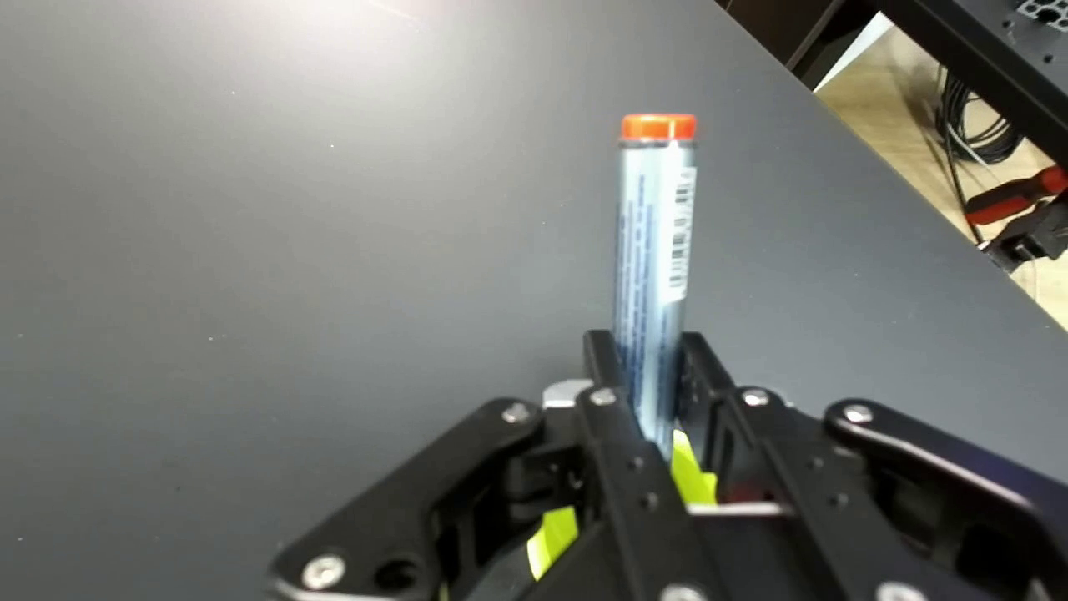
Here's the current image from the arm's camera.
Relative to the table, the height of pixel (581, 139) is 0.0 centimeters.
